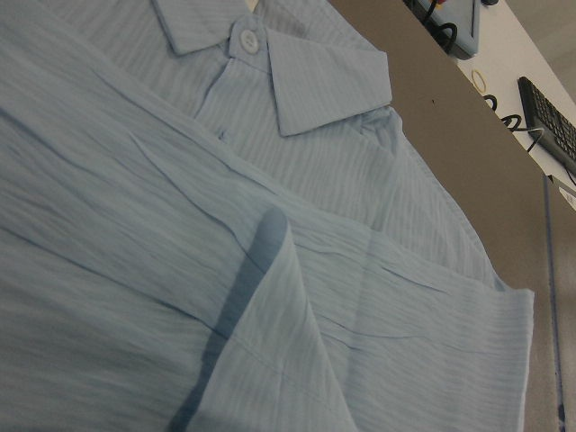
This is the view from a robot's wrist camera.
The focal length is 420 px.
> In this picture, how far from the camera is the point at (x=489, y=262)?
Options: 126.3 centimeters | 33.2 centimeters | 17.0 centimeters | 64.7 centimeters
33.2 centimeters
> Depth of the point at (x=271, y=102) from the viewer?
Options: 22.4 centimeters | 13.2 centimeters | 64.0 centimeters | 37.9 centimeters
22.4 centimeters
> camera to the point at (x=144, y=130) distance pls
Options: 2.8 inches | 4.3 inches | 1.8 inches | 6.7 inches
6.7 inches
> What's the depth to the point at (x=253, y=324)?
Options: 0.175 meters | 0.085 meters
0.175 meters
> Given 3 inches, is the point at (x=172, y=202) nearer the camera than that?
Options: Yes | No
No
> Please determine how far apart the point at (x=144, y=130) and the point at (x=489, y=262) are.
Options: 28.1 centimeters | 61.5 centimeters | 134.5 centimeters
28.1 centimeters
